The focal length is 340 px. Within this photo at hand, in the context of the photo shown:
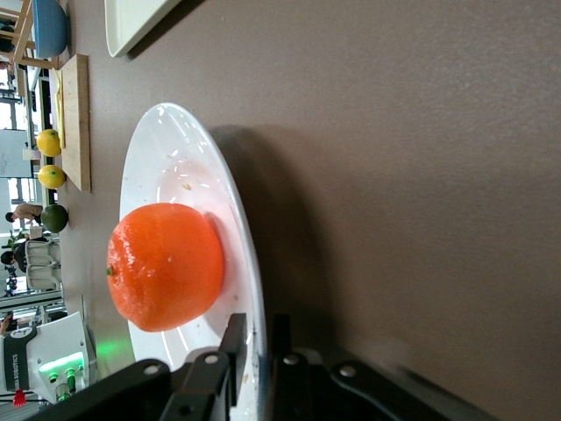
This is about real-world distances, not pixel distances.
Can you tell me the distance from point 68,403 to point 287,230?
105 millimetres

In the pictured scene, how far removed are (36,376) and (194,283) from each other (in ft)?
2.408

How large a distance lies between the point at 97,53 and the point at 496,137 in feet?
1.901

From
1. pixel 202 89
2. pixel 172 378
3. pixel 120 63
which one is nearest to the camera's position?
pixel 172 378

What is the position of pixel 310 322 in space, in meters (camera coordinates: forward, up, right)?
(0.157, -0.051, 0.013)

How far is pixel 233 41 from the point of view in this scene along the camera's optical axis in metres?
0.197

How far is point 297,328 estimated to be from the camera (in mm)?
165

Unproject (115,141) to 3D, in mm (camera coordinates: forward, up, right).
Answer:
(448, 93, -222)

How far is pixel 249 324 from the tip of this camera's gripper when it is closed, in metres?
0.019

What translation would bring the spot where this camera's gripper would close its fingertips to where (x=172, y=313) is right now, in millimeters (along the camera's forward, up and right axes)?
(14, 6, -47)

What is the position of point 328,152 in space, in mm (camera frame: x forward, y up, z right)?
(143, 25, 19)

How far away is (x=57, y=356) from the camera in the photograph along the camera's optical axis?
0.704 meters

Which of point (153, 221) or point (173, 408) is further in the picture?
point (153, 221)

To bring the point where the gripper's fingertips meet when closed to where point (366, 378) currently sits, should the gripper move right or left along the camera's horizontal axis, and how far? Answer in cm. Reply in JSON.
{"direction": "right", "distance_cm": 3.7}

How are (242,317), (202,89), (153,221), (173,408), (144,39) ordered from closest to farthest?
(173,408), (242,317), (153,221), (202,89), (144,39)

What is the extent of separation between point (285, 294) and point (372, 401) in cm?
7.9

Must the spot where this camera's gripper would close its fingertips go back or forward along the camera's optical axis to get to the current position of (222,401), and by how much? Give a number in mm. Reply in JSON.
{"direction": "back", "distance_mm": 56}

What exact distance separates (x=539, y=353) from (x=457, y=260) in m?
0.030

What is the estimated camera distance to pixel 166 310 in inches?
6.86

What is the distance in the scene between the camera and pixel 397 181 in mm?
118

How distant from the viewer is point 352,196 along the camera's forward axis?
0.134 meters

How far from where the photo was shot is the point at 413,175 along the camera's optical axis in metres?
0.113

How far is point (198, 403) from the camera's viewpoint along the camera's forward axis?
0.295 ft

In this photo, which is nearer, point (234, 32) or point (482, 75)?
point (482, 75)

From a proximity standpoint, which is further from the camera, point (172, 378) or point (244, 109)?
point (244, 109)

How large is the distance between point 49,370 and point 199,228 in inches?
28.88

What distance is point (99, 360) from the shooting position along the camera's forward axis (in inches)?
26.70
